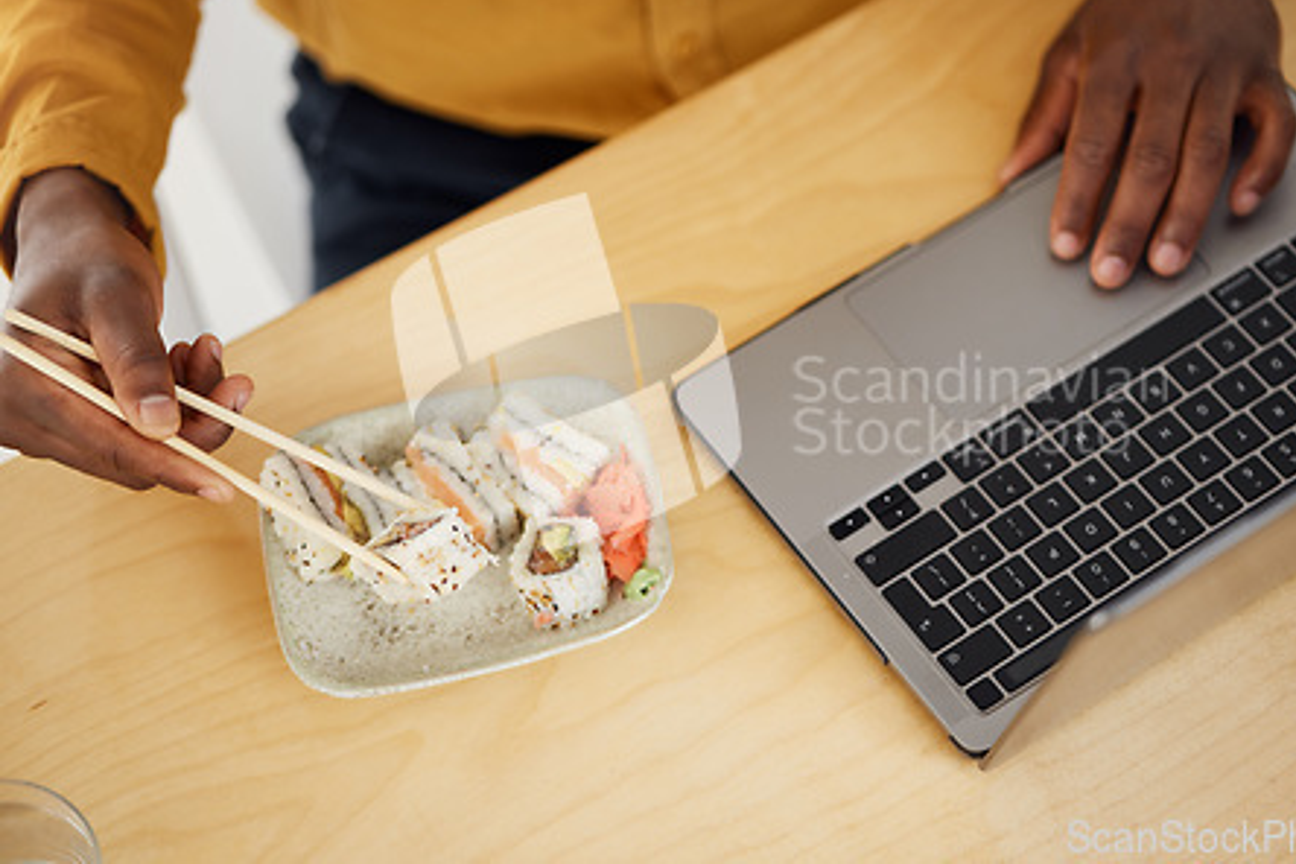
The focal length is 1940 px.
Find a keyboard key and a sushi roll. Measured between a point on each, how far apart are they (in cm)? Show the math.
Keyboard key: pixel (906, 547), depth ≈ 80.7 cm
Sushi roll: pixel (424, 556), depth ≈ 79.2 cm
Gap in the image plane ≈ 19.8 cm
Depth gap = 80.7 - 79.2 = 1.5 cm
Distance = sqrt(gap in the image plane^2 + depth gap^2) = sqrt(19.8^2 + 1.5^2) = 19.9 cm
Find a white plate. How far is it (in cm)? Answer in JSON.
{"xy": [471, 614], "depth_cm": 81.3}
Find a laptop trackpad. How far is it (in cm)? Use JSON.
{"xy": [999, 310], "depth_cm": 87.0}
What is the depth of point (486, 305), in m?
0.89
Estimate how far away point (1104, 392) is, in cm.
83.8
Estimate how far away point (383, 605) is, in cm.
81.4
